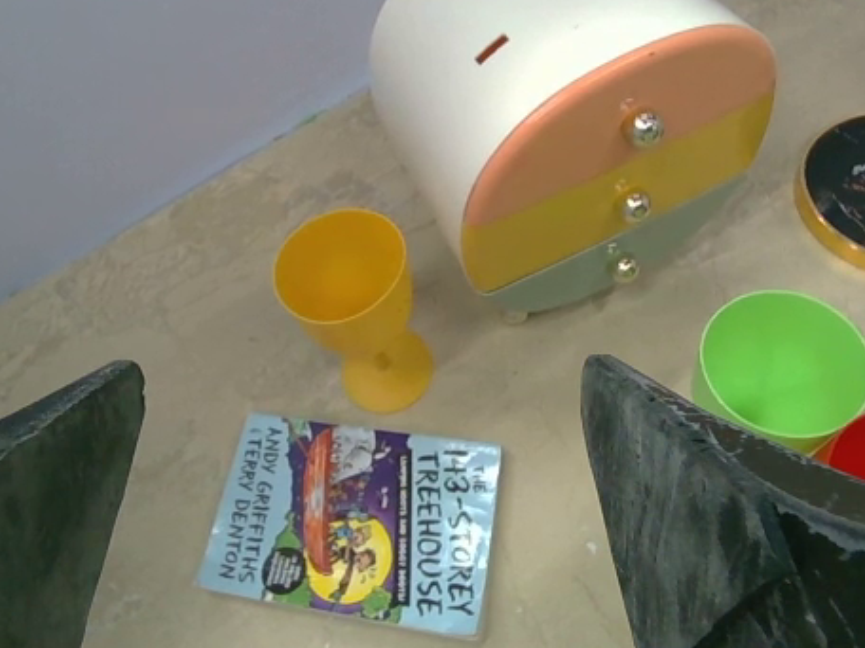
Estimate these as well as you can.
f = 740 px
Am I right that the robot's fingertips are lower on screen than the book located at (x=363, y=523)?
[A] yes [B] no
B

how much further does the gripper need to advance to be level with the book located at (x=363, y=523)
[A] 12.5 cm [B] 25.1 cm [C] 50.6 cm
A

